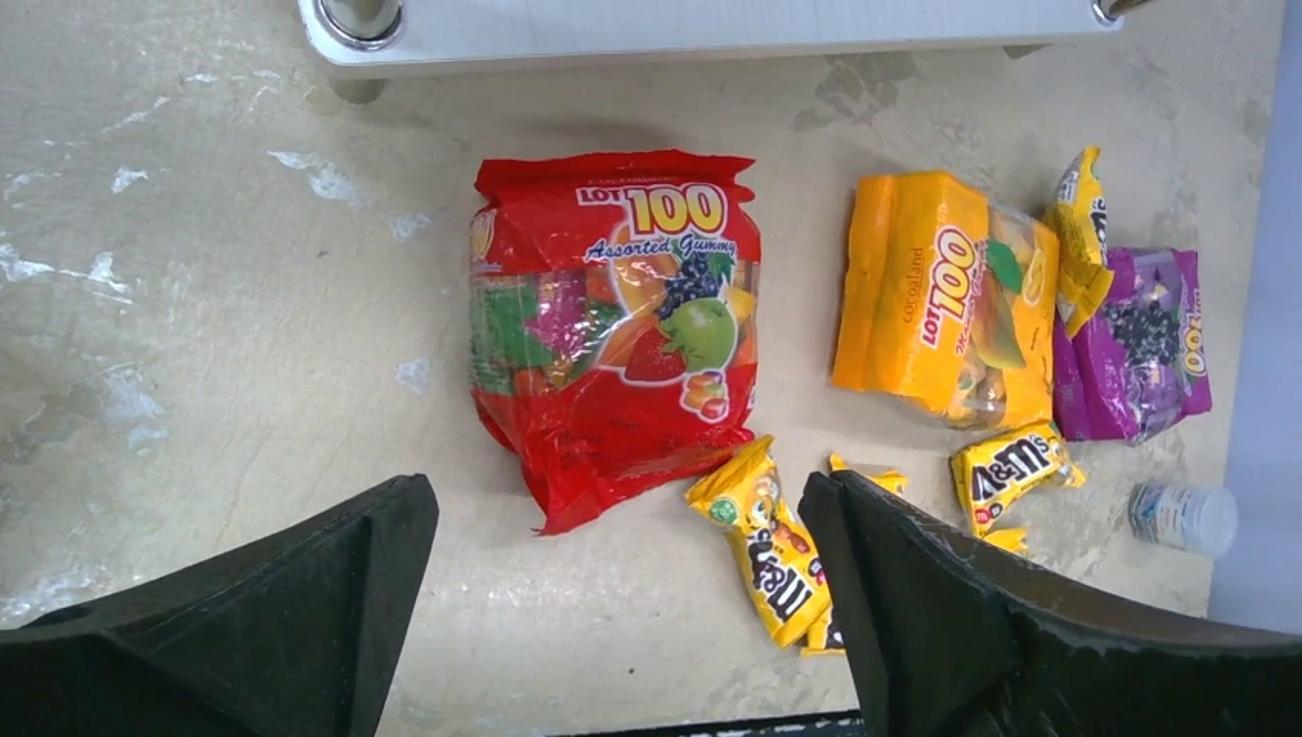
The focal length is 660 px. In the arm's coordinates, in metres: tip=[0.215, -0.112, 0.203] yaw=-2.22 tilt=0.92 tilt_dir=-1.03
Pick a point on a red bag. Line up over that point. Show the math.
Red bag: at (611, 234)
Spot straight below the gripper: (466, 425)
Error right in the image ≈ 0.043 m
Error up in the image ≈ 0.082 m
Image right, in the arm's axes = (cos(yaw), sin(yaw)) = (cos(-2.22), sin(-2.22)) = (-0.605, -0.797)
Image up, in the arm's axes = (-sin(yaw), cos(yaw)) = (0.797, -0.605)
Move = error right × image right + error up × image up = 0.043 × (-0.605, -0.797) + 0.082 × (0.797, -0.605) = (0.039, -0.084) m
Goal = tip + move = (0.215, -0.112) + (0.039, -0.084) = (0.254, -0.196) m
Length of the move = √(0.039² + (-0.084)²) = 0.093 m
Lined up already (within 0.02 m)? 0.093 ≥ 0.02, so no
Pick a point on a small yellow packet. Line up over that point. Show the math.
Small yellow packet: at (1015, 461)
Spot straight below the gripper: (466, 425)
Error right in the image ≈ 0.377 m
Error up in the image ≈ -0.035 m
Image right, in the arm's axes = (cos(yaw), sin(yaw)) = (cos(-2.22), sin(-2.22)) = (-0.605, -0.797)
Image up, in the arm's axes = (-sin(yaw), cos(yaw)) = (0.797, -0.605)
Move = error right × image right + error up × image up = 0.377 × (-0.605, -0.797) + (-0.035) × (0.797, -0.605) = (-0.256, -0.279) m
Goal = tip + move = (0.215, -0.112) + (-0.256, -0.279) = (-0.041, -0.391) m
Length of the move = √((-0.256)² + (-0.279)²) = 0.379 m
Lined up already (within 0.02 m)? 0.379 ≥ 0.02, so no
